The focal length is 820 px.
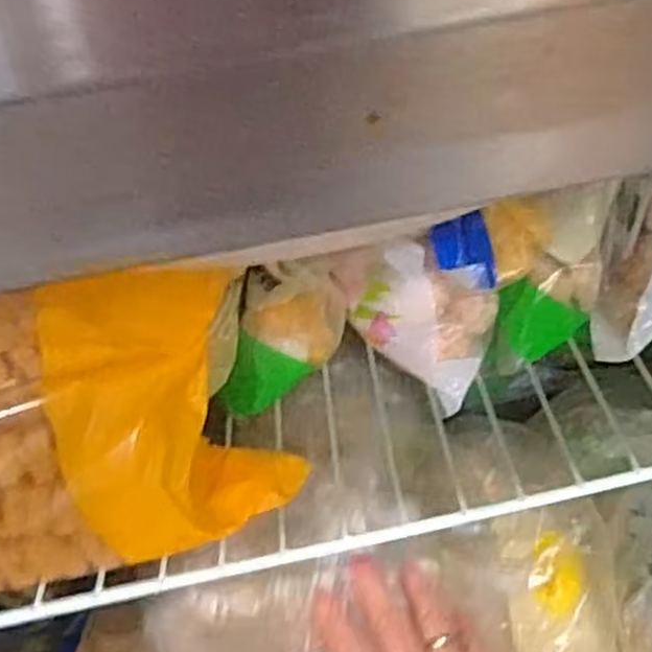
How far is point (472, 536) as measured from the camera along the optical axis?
52.1 centimetres

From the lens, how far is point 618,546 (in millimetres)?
485

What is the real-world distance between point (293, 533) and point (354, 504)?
0.042 meters

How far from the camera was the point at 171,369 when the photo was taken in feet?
1.328

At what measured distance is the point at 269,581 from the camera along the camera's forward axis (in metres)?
0.460

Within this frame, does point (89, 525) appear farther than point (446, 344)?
No

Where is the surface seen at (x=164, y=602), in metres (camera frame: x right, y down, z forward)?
(-0.084, 0.147, 0.453)

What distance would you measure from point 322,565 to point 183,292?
183 mm

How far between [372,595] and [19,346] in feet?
0.745

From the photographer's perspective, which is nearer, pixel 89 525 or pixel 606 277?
pixel 89 525

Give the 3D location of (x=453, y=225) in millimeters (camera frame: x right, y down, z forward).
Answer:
(73, -57, 458)

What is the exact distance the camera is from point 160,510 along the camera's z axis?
0.404 meters

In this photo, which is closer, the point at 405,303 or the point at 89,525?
the point at 89,525

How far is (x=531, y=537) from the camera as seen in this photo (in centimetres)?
51.8

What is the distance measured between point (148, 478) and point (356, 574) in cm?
14.1

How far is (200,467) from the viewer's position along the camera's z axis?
447mm

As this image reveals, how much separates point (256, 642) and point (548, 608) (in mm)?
177

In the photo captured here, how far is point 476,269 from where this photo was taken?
17.81 inches

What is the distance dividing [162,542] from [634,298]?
28.6cm

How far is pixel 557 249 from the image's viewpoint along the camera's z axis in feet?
1.528

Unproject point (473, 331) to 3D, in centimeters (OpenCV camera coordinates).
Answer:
(9.0, 0.3, 48.5)
